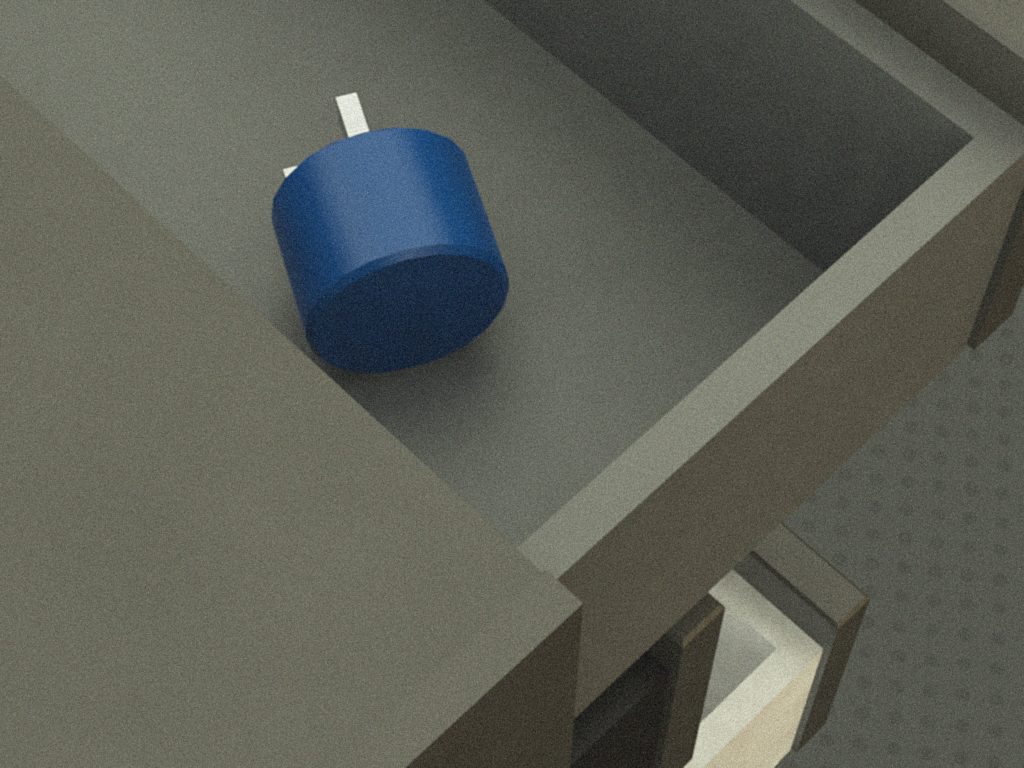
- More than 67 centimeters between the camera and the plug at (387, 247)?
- No
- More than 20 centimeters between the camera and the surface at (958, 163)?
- Yes
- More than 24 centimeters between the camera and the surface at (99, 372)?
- Yes
